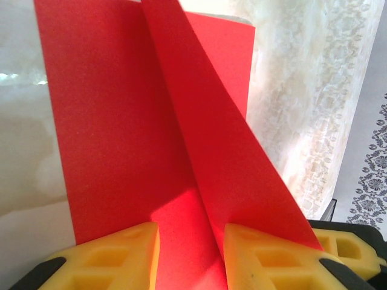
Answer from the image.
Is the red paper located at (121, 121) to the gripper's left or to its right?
left
